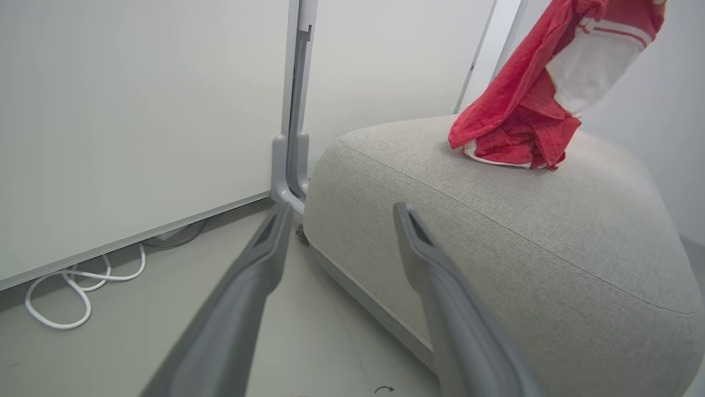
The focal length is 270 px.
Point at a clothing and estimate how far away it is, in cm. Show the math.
Pixel: (518, 110)
Edge pixels: (519, 44), (596, 102)
Apparent size = √((596 − 519)² + (102 − 44)²) = 96 px
Real size ≈ 12.6 cm
Depth = focal length × real size / apparent size = 270 × 12.6 / 96 = 35.4 cm
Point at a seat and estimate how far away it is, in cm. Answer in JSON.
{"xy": [495, 248], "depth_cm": 30.7}
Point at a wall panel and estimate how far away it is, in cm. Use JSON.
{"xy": [138, 138], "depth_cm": 46.2}
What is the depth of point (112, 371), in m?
0.390
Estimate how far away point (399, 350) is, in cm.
49.9
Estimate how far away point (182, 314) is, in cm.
49.0
